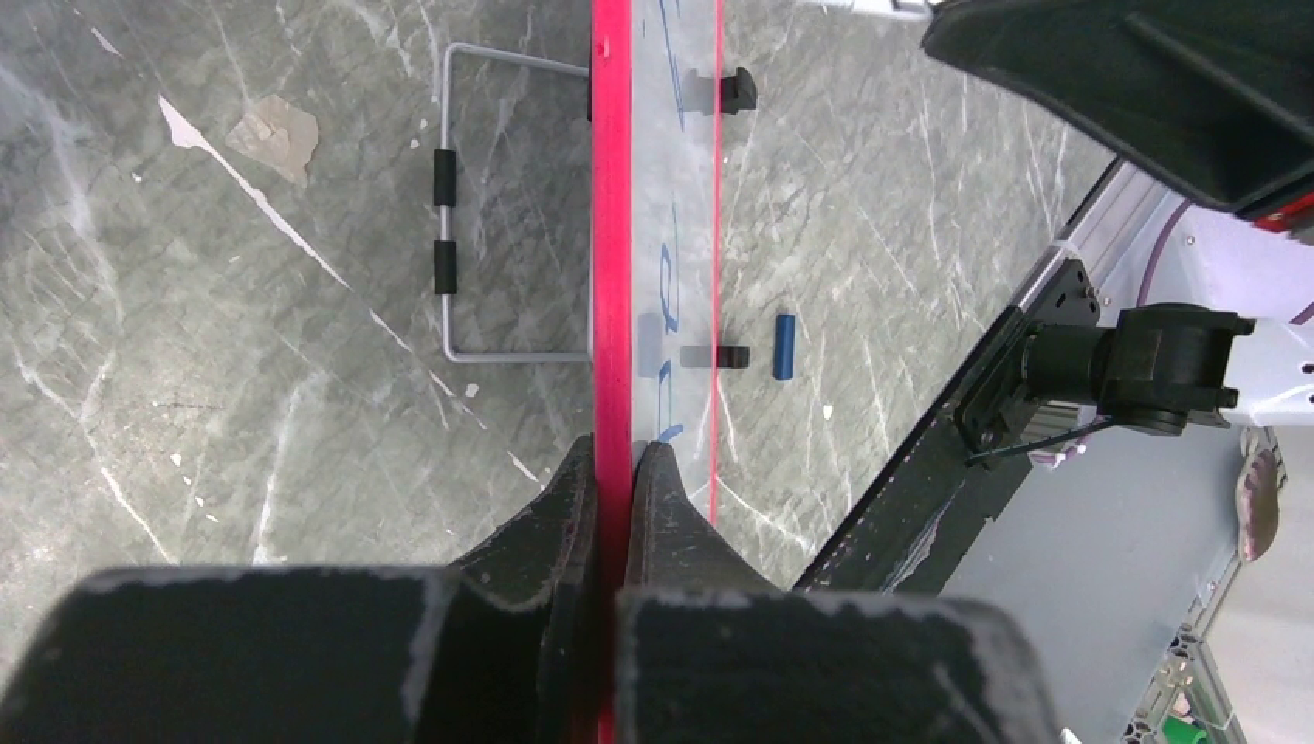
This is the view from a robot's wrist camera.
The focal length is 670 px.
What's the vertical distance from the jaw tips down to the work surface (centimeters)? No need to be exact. The drop is 21 cm.
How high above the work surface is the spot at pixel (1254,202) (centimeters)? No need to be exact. It's 27 cm up.
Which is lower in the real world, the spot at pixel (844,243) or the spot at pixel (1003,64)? It's the spot at pixel (844,243).
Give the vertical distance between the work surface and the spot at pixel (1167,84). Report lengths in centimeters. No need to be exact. It's 26 cm up.
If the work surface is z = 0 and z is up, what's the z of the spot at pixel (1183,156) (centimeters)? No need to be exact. Its height is 26 cm.
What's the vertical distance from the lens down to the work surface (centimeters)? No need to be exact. The camera is at 34 cm.
